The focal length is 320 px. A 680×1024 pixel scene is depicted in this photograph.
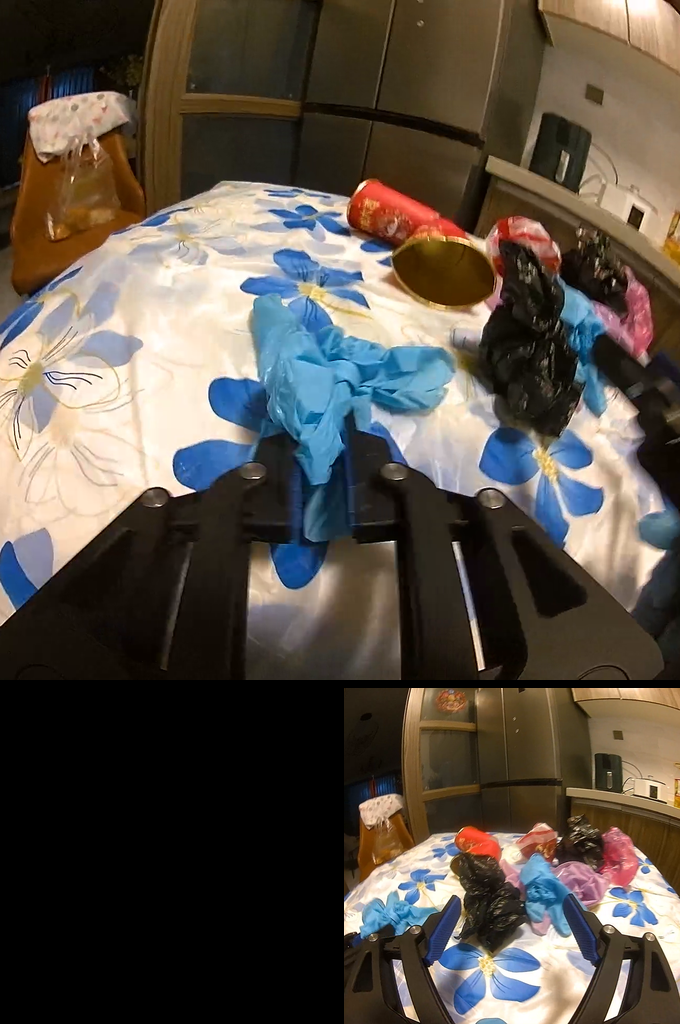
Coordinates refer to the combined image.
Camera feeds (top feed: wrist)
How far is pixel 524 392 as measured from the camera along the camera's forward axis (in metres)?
0.156

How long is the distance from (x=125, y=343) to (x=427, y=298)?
21.5 cm

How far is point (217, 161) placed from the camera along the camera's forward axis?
3.180 feet

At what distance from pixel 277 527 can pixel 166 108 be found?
111.7 cm

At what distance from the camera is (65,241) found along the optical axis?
0.607 metres

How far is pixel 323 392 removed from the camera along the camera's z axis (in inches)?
4.06

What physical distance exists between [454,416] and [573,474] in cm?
9.3

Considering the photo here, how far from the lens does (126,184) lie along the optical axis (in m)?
0.771

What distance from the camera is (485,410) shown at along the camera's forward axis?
0.554 feet

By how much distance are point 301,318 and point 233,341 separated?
46 millimetres

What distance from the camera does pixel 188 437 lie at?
11.5 centimetres

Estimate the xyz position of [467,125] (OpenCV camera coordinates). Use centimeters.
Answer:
(36.6, -59.4, 68.8)

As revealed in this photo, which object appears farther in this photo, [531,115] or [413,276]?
[531,115]

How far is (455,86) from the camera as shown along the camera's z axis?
2.112 feet

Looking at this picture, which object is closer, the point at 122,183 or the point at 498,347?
the point at 498,347

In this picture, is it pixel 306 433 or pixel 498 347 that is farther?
pixel 498 347

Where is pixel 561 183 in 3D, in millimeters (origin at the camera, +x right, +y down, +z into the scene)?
(822, -559, 855)
